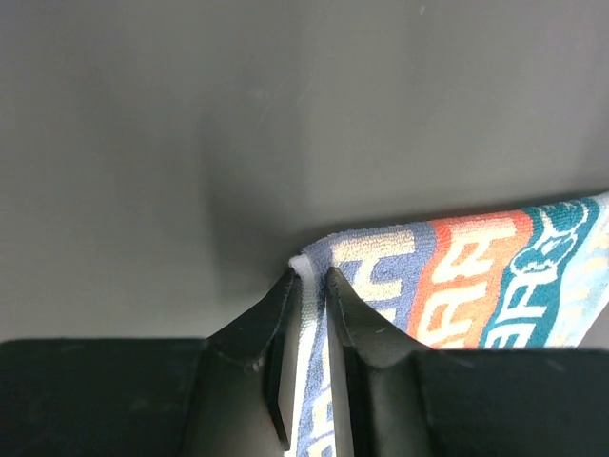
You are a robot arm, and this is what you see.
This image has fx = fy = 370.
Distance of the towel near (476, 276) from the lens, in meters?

0.184

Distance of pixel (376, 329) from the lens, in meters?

0.085

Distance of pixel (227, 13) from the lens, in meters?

0.100

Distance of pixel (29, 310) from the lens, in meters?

0.113

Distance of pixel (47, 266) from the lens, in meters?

0.110

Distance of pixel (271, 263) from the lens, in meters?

0.145

